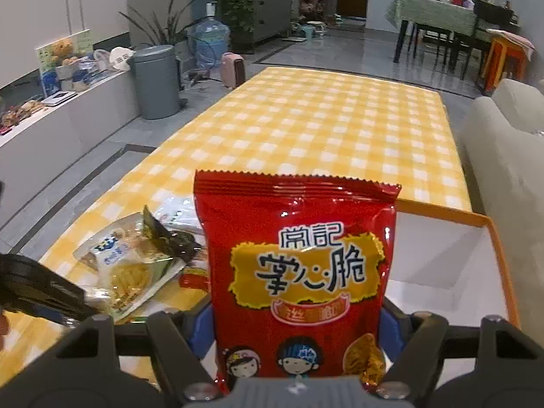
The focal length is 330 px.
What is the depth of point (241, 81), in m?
2.023
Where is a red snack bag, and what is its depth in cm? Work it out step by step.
Pixel: (301, 249)
Opposite edges: (210, 278), (385, 287)
Span in the image = √((385 − 210)² + (287 − 278)²) = 175 px
True span ≈ 6.1 cm
Depth = focal length × true span ÷ span in the image = 330 × 6.1 ÷ 175 = 11.5 cm
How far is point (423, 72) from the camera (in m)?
2.851
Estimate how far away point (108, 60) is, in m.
1.476
